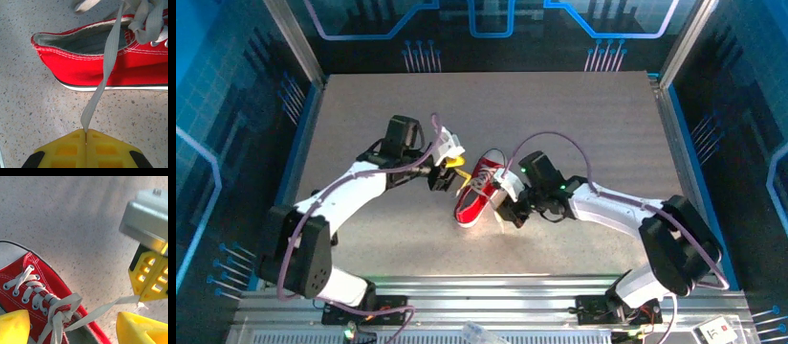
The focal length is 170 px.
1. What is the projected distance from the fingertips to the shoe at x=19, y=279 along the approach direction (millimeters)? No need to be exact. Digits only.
108
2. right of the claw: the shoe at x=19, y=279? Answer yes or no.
no
